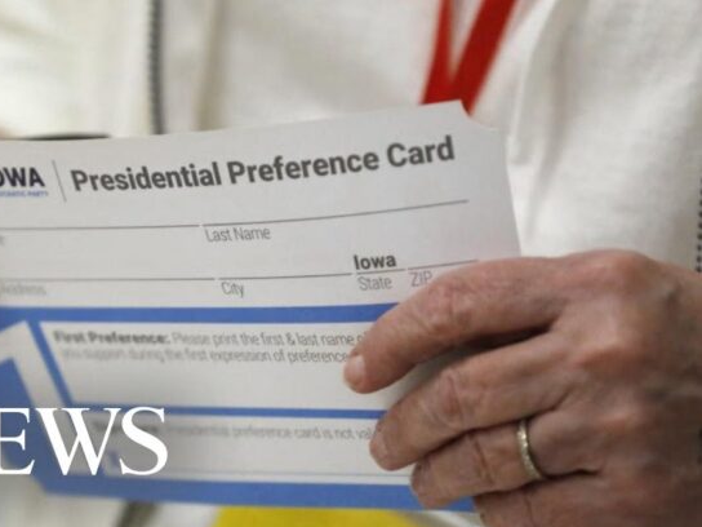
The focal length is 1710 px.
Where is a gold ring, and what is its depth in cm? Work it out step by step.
Position in the image: (527, 452)
Edge pixels: (520, 420), (536, 479)
Span in pixels = √((536 - 520)² + (479 - 420)²) = 61 px
Actual span ≈ 2.0 cm
Depth = focal length · actual span / span in pixels = 1710 · 2.0 / 61 = 56.1 cm
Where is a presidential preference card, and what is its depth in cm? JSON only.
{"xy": [209, 289], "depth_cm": 59.9}
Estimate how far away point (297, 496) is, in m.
0.648
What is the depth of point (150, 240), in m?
0.597
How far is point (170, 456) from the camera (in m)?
0.664
